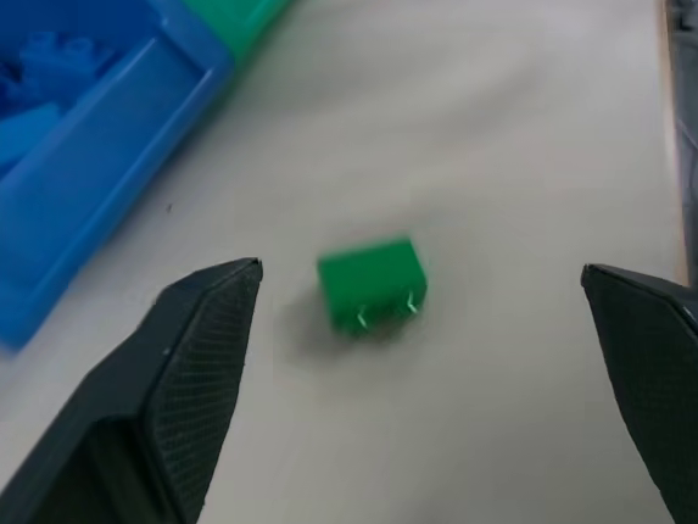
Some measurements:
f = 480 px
Estimate the green block's real width, not how big it looks in the image. Answer in meters. Number only. 0.031
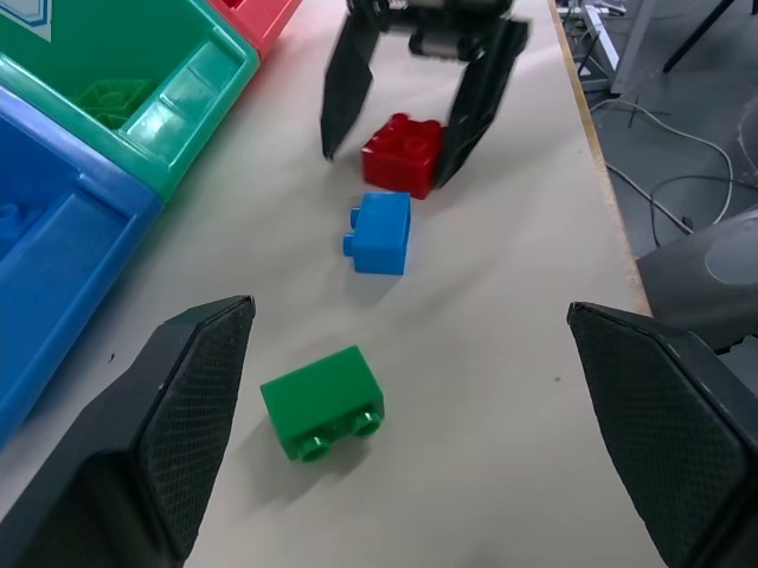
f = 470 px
Estimate the small green studded plastic brick's real width, not how big it looks in the image. Answer in meters. Number only. 0.031
